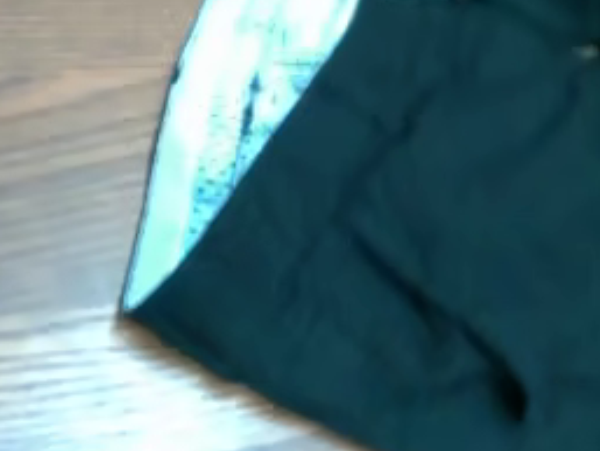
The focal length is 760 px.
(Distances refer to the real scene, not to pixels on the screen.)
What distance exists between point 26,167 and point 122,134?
1.84 inches

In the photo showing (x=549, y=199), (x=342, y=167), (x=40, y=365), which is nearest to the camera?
(x=40, y=365)

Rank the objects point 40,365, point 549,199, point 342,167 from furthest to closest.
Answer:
point 549,199, point 342,167, point 40,365

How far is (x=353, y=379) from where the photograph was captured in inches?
12.95

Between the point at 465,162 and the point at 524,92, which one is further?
the point at 524,92

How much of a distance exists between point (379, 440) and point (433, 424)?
0.086 feet

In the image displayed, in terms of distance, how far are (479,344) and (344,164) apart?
0.347 ft

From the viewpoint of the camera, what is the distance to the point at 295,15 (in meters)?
0.43

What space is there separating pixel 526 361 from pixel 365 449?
3.39 inches

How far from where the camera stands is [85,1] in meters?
0.40

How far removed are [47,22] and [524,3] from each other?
0.910 feet

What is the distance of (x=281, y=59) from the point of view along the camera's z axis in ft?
1.34

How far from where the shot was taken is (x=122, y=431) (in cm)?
31.3

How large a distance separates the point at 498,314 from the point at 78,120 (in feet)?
0.72

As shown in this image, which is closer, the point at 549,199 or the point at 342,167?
the point at 342,167

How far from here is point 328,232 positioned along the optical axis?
1.138 ft

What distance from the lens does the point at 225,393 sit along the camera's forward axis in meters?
0.33

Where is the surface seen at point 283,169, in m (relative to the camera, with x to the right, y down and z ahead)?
(-0.007, -0.026, 0.352)

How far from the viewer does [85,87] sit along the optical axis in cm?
37.7

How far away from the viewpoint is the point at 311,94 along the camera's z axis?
37.6cm

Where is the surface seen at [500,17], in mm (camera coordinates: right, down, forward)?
(122, -125, 454)

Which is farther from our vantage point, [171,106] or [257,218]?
[171,106]

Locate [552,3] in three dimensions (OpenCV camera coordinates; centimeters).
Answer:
(16.0, -14.0, 47.1)
